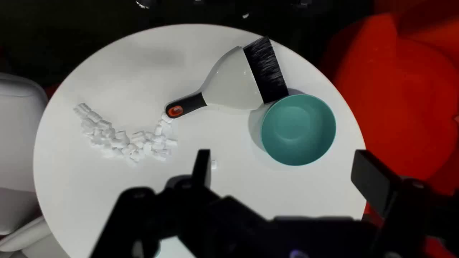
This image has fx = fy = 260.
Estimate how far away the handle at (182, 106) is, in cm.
63.7
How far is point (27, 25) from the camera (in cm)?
127.8
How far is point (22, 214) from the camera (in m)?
1.04
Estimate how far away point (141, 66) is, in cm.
61.1
